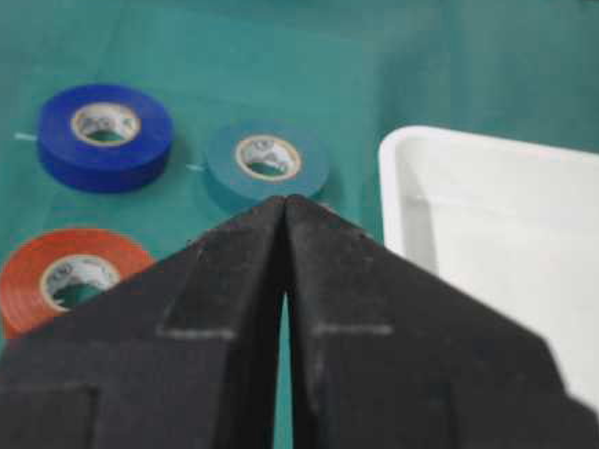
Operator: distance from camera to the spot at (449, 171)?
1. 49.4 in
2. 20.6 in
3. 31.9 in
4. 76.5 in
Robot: 2.
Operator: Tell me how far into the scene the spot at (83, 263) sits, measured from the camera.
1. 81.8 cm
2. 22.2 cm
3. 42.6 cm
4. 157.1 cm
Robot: 3.
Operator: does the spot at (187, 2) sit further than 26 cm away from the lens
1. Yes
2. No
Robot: 1.
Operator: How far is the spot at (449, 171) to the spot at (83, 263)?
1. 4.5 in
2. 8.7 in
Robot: 2.
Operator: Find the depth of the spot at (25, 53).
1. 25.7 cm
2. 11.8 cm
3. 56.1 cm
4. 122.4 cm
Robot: 3.
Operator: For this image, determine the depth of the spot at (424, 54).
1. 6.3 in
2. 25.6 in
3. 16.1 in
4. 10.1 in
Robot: 2.
